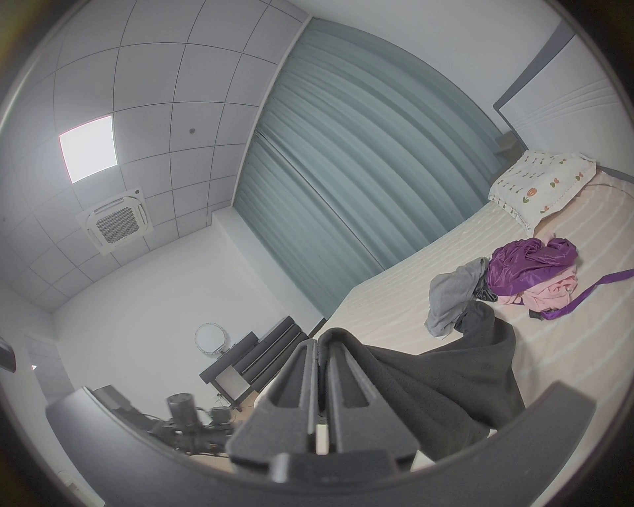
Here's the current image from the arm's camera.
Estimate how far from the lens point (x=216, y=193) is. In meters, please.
2.597 meters
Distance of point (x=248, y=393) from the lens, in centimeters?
203.5 centimeters
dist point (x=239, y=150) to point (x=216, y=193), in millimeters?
862 millimeters
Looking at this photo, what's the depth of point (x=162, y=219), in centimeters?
205.2 centimeters
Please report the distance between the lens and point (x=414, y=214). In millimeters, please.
1438 millimeters
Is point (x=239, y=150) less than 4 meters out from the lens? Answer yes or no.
yes
